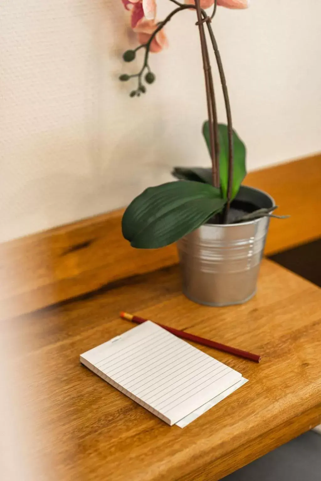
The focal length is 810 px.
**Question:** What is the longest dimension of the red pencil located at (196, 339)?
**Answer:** 18.0 centimetres.

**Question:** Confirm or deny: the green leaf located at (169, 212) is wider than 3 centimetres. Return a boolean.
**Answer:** True

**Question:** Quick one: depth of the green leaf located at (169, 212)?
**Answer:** 97.7 centimetres.

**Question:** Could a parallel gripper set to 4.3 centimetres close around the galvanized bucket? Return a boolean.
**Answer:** False

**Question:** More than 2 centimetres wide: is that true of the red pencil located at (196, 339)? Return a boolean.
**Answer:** False

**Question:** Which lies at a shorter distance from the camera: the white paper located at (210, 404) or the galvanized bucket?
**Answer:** The white paper.

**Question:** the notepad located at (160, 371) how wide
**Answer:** 9.2 centimetres.

